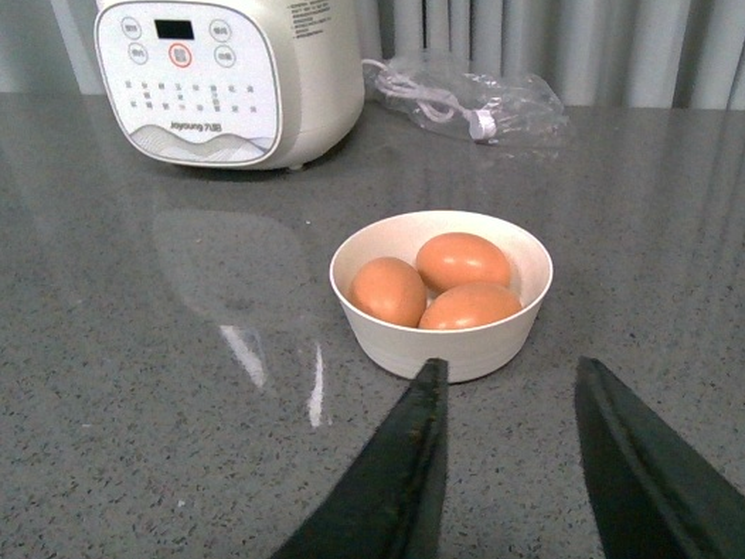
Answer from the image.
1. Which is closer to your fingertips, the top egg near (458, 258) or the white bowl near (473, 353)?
white bowl
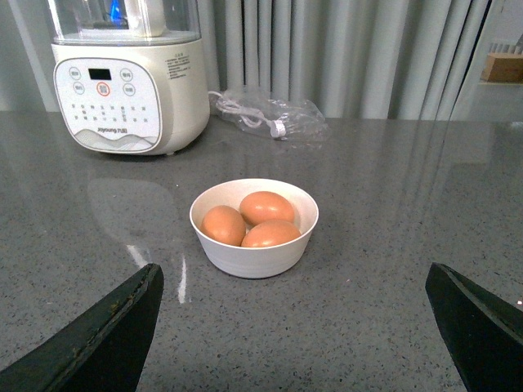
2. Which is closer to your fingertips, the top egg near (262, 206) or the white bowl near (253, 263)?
white bowl
